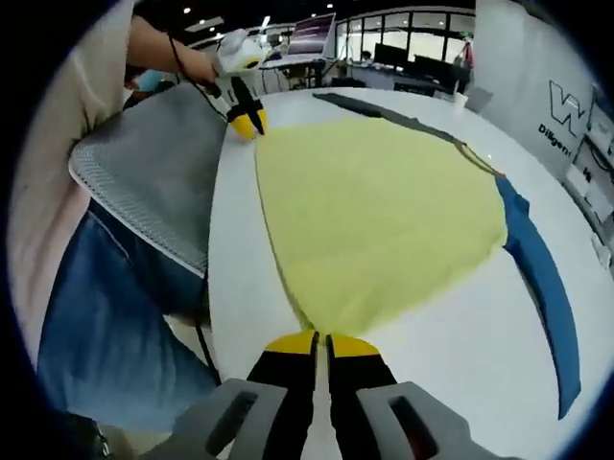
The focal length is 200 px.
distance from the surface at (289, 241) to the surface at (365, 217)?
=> 0.079 m
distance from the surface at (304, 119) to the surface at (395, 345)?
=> 0.434 m
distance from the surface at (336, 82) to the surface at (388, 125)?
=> 2.716 m
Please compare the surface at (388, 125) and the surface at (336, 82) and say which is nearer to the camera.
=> the surface at (388, 125)
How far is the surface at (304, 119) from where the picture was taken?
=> 0.384 m
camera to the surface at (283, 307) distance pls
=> 0.146 m
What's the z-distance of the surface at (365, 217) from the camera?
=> 0.200 m
